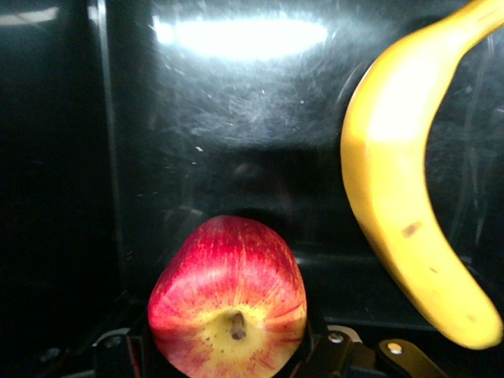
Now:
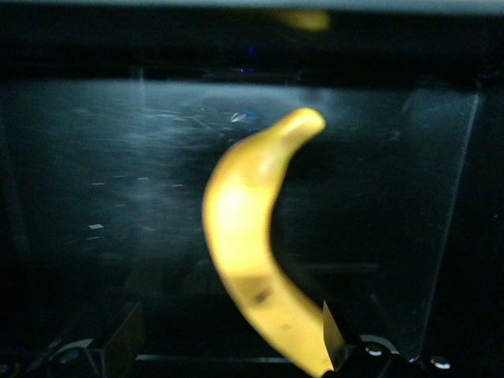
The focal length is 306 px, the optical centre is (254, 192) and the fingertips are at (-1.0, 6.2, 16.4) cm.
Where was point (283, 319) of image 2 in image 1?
[431, 261]
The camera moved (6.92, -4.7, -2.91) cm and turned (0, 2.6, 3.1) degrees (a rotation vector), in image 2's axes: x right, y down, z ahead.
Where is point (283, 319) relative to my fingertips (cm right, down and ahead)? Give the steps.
In image 1: (431, 261)
Lens distortion: small
With the camera's turn undone = (431, 261) rotated by (0, -2.6, -3.1) degrees = (416, 250)
Parallax in x = 416 − 283 = 133 px
Pixels from centre = 416 − 254 = 162 px
Depth = (focal length × move right − pixels from centre × move ahead) / parallax = (306 × 6.92 − 162 × (-2.91)) / 133 = (2117.52 − (-471.42)) / 133 = 2588.94 / 133 = 19.5 cm
Right of the camera = (x − centre x) × depth / focal length = (283 − 254) × 19.5 / 306 = 1.8 cm
Down from the camera = (y − centre y) × depth / focal length = (319 − 192) × 19.5 / 306 = 8.1 cm
From the fingertips = (right, down, depth) − fingertips = (1.8, 8.1, 19.5) − (-1.0, 6.2, 16.4) = (2.8, 1.9, 3.1) cm
Would closing now pinch that exact spot? no
